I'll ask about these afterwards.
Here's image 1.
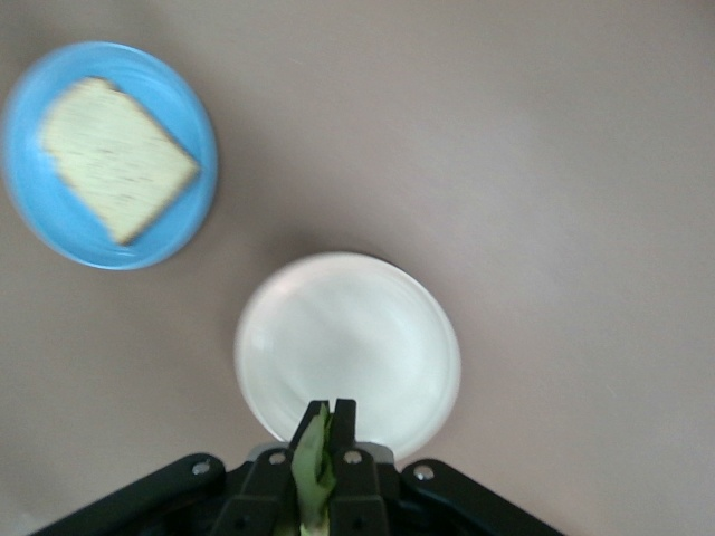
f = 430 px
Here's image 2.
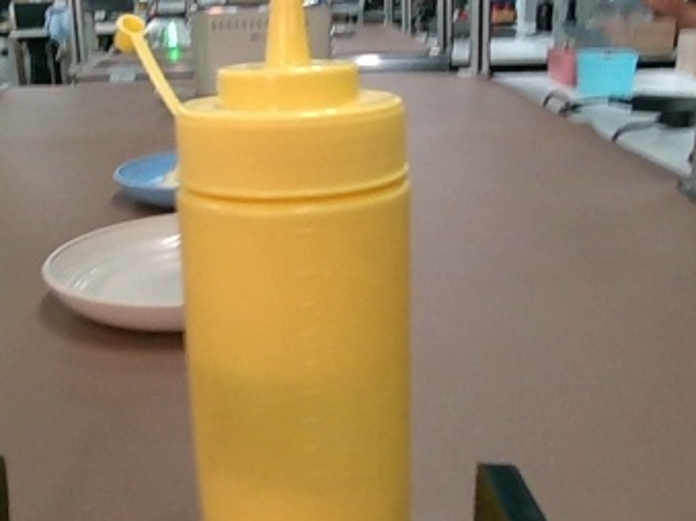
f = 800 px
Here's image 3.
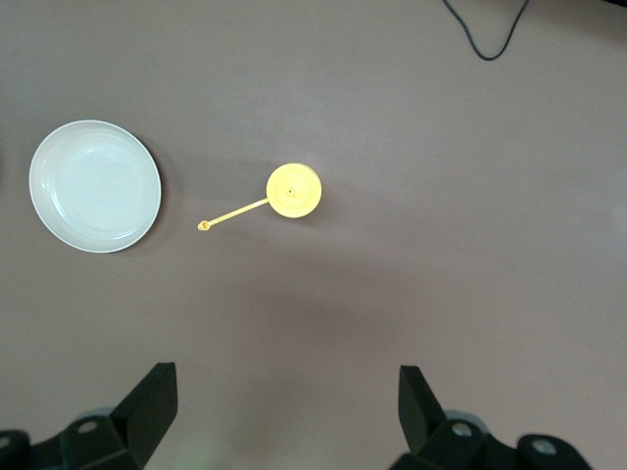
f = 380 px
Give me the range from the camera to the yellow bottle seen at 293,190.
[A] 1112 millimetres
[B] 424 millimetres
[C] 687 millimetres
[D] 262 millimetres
[B]
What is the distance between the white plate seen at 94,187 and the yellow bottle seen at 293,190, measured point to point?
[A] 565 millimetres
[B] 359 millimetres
[B]
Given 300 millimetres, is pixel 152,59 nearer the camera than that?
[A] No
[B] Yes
[A]
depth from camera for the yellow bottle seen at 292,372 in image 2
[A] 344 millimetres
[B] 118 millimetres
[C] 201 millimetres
[C]
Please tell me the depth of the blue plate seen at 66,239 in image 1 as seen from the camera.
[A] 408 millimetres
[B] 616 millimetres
[A]
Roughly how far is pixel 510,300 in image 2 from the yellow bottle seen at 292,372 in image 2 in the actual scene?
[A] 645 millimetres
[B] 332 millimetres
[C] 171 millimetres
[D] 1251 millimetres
[B]
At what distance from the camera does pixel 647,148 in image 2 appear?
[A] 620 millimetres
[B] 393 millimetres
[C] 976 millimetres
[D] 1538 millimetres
[C]
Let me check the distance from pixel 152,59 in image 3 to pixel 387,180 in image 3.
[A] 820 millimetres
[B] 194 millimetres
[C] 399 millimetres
[C]
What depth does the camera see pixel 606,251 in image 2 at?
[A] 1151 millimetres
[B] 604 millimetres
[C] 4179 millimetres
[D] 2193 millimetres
[B]
